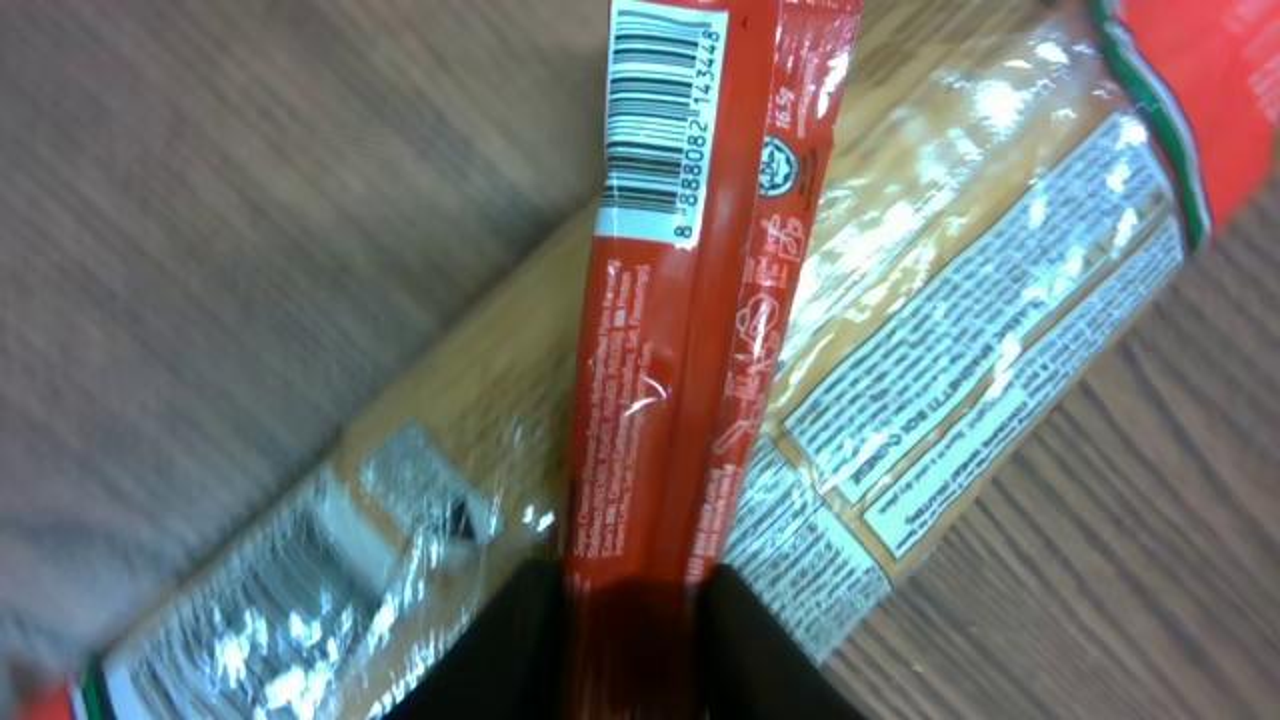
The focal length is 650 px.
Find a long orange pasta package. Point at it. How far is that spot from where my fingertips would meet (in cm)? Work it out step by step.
Where the fingertips would meet: at (632, 595), depth ≈ 9.5 cm
Long orange pasta package: at (727, 67), depth ≈ 7.6 cm
Ahead = object depth − fingertip depth = 7.6 − 9.5 = -1.9 cm
Right of the fingertips ≈ 1.1 cm
Down from the fingertips ≈ -6.9 cm
Distance = √(ahead² + right² + down²) = √((-1.9)² + 1.1² + (-6.9)²) = 7.2 cm
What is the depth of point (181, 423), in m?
0.115
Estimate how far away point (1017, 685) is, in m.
0.140
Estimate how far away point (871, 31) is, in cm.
10.1
